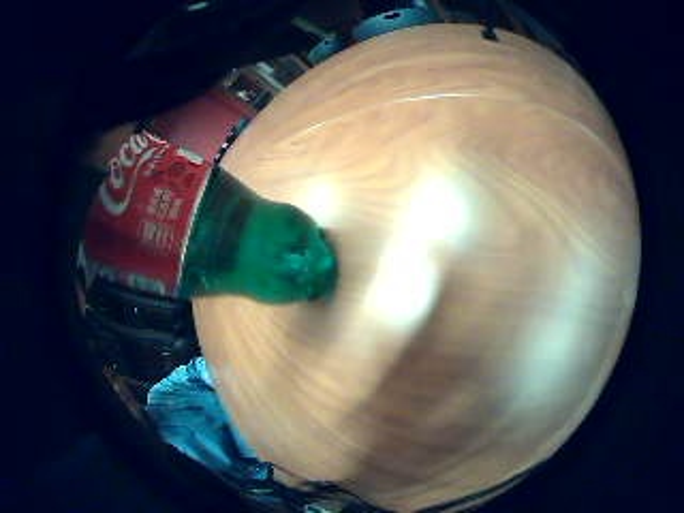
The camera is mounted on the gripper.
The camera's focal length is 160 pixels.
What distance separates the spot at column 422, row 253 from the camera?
7 centimetres.
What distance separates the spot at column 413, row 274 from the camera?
7 centimetres.
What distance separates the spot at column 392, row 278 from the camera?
8 centimetres.
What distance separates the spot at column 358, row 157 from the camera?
12 centimetres.
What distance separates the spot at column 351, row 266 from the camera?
10 centimetres.
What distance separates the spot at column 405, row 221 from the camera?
8 centimetres.
